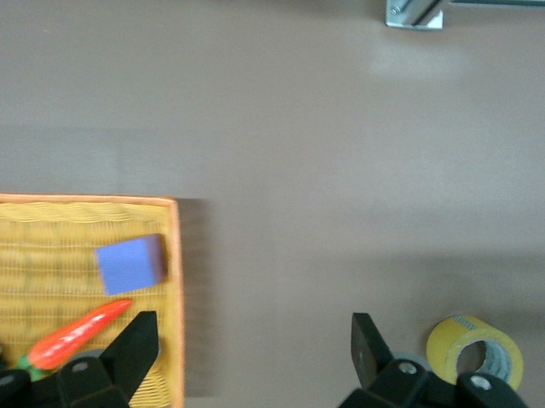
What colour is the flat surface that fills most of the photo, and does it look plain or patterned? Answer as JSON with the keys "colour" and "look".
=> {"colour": "grey", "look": "plain"}
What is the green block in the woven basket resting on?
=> The block in the basket isn't green but bluish purple, and it rests on the yellow woven bottom of the basket.
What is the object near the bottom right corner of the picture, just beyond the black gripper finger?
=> It is a roll of yellow tape.
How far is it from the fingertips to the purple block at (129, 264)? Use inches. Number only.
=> 11.4
